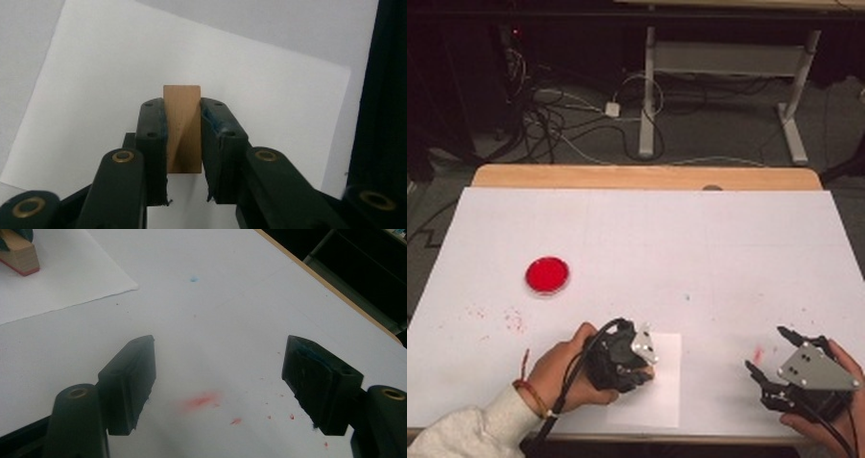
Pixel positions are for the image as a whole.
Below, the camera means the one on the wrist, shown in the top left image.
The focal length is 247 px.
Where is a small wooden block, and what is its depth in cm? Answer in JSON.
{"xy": [181, 128], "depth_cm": 10.2}
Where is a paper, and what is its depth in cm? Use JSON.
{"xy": [279, 96], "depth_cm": 12.1}
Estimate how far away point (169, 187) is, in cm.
11.8
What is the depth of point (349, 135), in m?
0.118
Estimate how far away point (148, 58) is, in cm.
12.4
